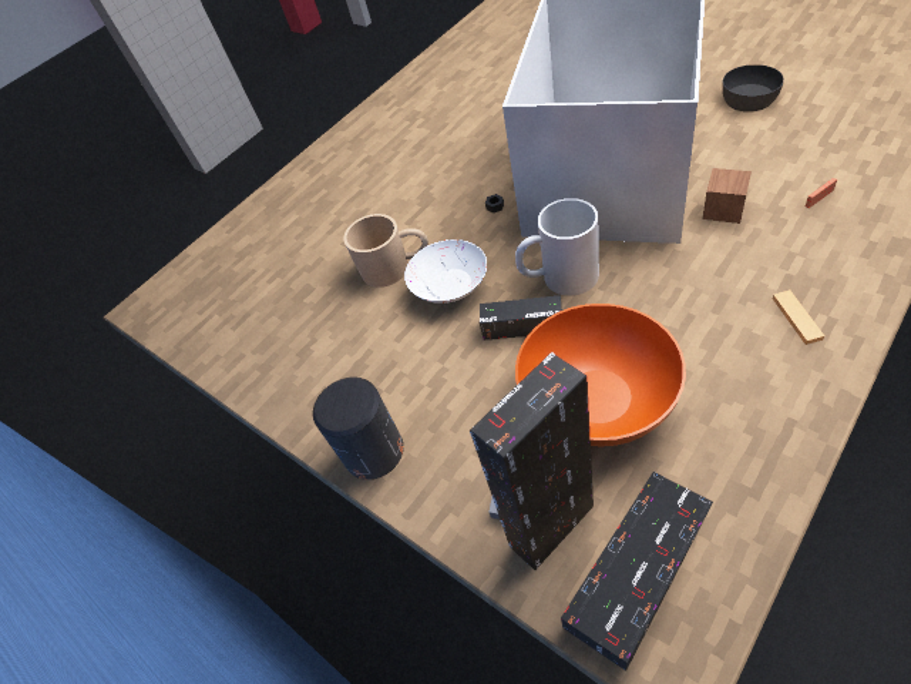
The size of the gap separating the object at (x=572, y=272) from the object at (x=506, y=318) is 0.03 meters.
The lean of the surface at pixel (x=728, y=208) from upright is 0°.
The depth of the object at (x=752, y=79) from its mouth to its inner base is 0.03 meters.
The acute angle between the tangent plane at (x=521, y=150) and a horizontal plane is 90°.
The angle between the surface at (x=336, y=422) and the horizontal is 0°.
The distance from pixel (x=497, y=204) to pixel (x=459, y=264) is 0.13 meters.
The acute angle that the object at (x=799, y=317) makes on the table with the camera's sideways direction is 79°.
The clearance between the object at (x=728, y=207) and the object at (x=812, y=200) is 0.08 meters.
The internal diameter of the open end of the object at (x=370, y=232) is 0.07 meters.
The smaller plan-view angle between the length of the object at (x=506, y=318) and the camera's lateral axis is 2°.
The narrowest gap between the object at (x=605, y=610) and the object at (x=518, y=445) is 0.03 meters.
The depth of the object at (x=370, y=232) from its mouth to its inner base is 0.07 meters.
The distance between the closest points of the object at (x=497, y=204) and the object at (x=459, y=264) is 0.10 meters.
